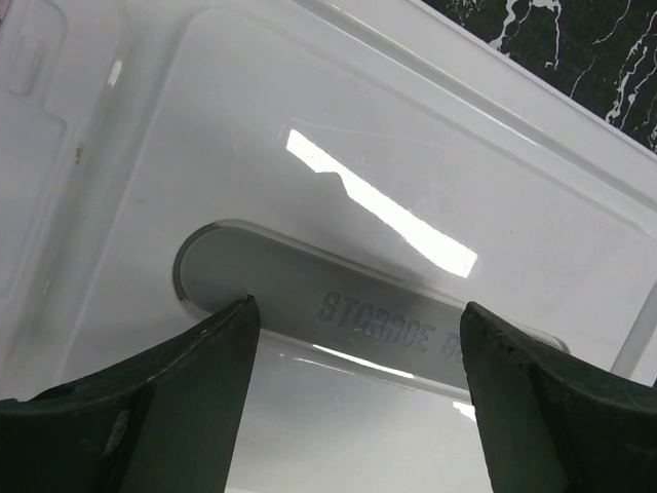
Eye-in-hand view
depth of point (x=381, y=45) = 13.7 centimeters.
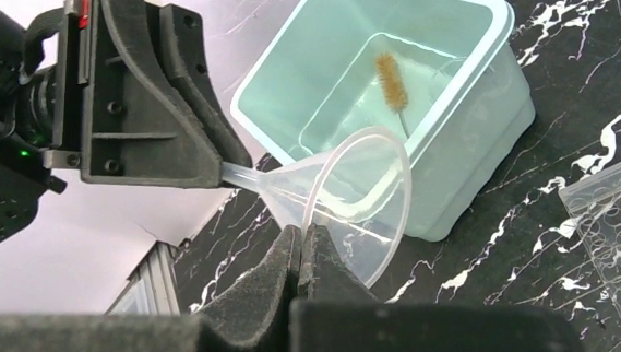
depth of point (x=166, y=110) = 22.3 centimeters.
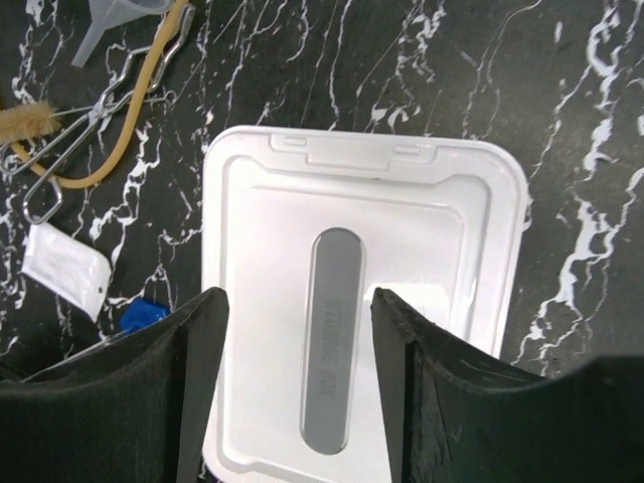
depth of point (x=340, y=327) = 30.0 centimeters.
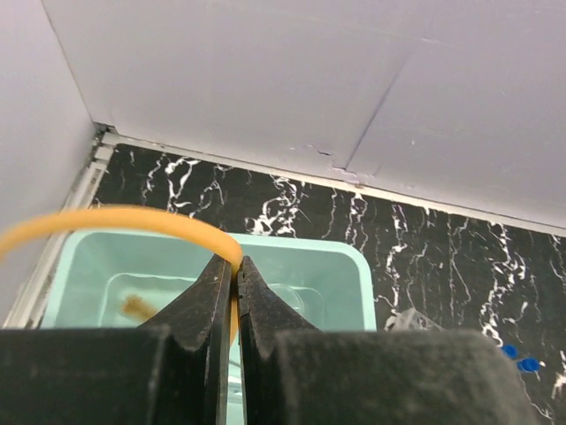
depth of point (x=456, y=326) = 51.9 centimeters.
